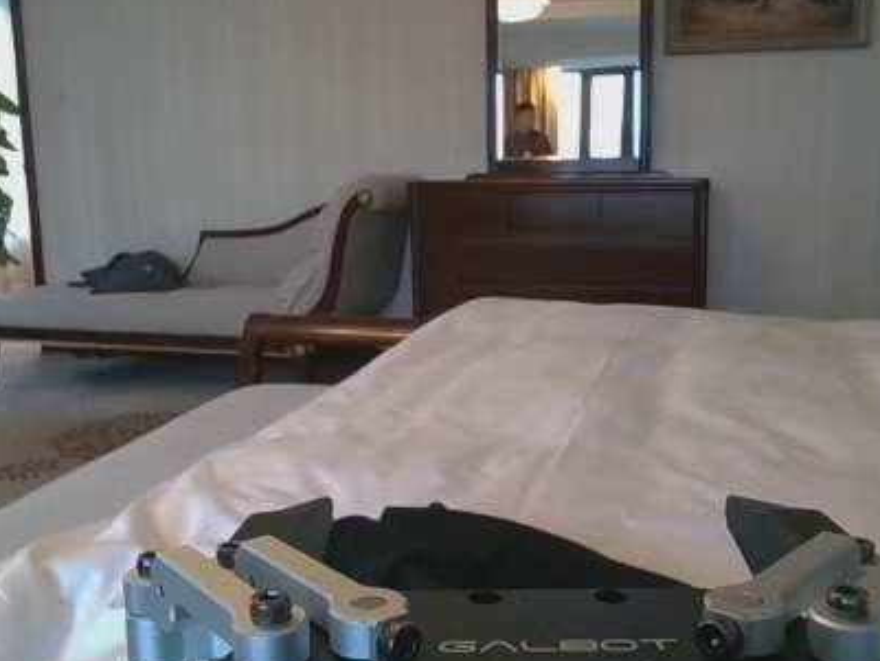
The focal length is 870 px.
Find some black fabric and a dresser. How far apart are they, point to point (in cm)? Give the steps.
Black fabric: pixel (132, 273), depth ≈ 374.4 cm
Dresser: pixel (584, 238), depth ≈ 317.0 cm
Offset in the image plane ≈ 189.4 cm
Depth offset = 374.4 - 317.0 = 57.4 cm
Total distance = √(offset in the image plane² + depth offset²) = √(189.4² + 57.4²) = 197.9 cm
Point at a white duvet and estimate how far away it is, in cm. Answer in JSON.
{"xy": [604, 427], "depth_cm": 96.9}
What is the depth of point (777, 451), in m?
0.895
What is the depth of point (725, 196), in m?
3.440
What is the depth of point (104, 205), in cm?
403.6
